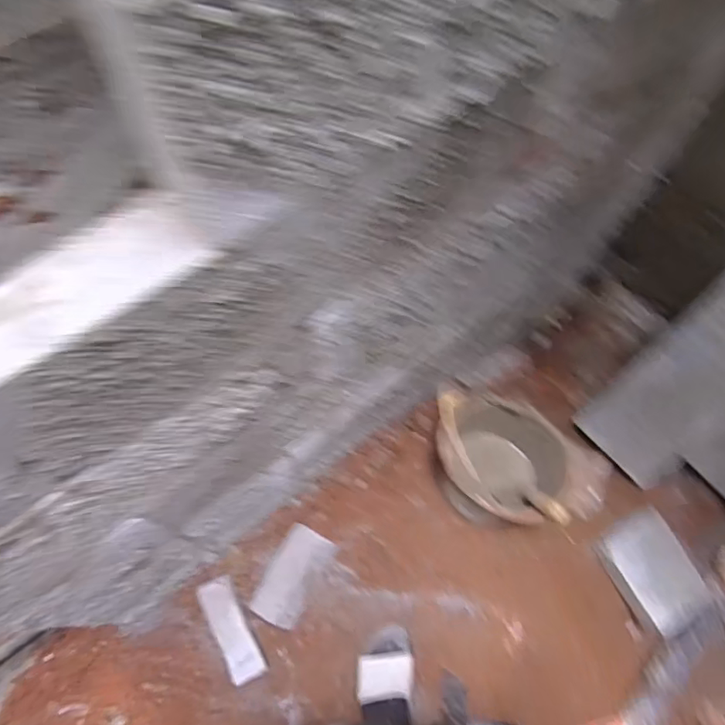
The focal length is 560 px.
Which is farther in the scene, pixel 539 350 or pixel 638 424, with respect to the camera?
pixel 539 350

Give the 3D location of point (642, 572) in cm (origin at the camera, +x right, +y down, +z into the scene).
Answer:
(60.1, 45.0, 120.7)

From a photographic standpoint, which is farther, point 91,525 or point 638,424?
point 638,424

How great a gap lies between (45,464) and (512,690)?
1034 millimetres

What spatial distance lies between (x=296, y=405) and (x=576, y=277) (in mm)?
960

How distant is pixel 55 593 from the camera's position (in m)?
0.754

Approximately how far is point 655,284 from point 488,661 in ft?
3.112

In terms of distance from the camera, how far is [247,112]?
1.118 feet

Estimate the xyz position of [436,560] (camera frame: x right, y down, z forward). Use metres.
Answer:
(0.162, 0.436, 1.235)

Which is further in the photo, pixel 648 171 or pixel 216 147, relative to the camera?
pixel 648 171

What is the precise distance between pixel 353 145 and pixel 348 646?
1066 millimetres

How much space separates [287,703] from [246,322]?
0.950 m

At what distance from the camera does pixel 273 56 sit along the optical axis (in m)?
0.323

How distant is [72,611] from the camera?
846mm

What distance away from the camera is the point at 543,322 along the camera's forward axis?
1.514 m

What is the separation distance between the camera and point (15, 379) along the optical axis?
15.38 inches

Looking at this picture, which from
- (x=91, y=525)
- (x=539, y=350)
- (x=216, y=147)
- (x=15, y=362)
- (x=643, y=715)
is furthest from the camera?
(x=539, y=350)

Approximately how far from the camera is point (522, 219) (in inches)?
31.74

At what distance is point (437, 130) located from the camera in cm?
48.8

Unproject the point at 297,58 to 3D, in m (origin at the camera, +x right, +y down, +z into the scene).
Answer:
(-0.039, -0.182, 0.336)

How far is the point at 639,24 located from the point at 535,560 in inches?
40.51

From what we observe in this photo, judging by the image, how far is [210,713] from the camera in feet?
3.699

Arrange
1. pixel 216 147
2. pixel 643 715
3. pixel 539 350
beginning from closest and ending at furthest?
pixel 216 147 → pixel 643 715 → pixel 539 350
